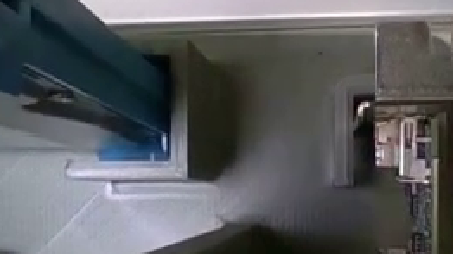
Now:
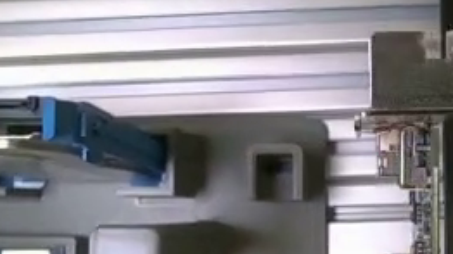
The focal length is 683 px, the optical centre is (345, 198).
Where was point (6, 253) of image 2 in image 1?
out of view
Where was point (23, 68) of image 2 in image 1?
out of view
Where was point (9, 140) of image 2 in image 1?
out of view
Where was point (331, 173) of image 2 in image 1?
out of view
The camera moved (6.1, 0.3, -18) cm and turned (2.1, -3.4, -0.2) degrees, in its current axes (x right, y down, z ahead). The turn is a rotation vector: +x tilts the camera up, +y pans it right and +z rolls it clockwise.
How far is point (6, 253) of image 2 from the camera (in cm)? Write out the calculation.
Same point in image 1: out of view, so can't triangulate
Depth by eye ≈ 38.8 cm
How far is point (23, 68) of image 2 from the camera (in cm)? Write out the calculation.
Same point in image 1: out of view, so can't triangulate
Depth by eye ≈ 41.3 cm
